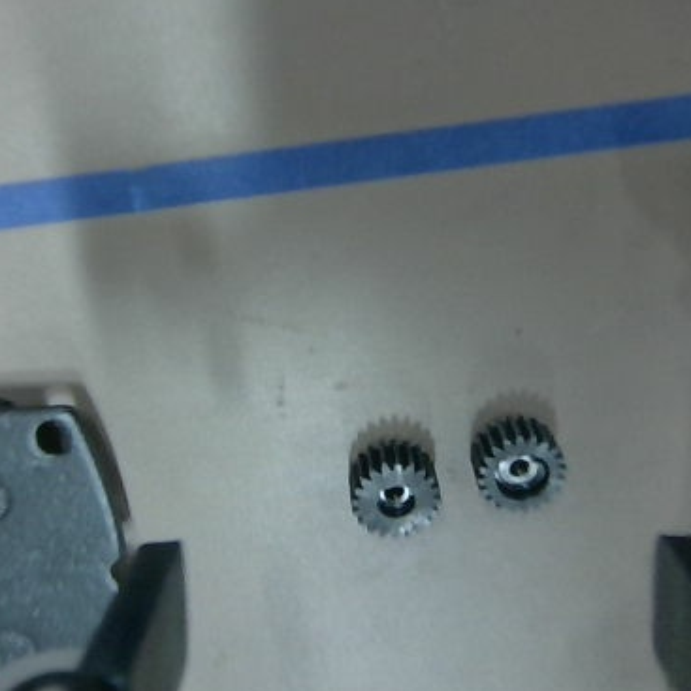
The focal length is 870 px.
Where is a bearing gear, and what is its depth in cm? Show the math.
Location: (394, 484)
Opposite edges: (395, 441), (395, 535)
Size in pixels = 535 − 441 = 94 px
Actual size ≈ 2.4 cm
Depth = focal length × actual size ÷ size in pixels = 870 × 2.4 ÷ 94 = 22.2 cm
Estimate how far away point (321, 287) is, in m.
0.201
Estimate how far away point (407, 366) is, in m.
0.209
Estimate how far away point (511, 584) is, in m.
0.232
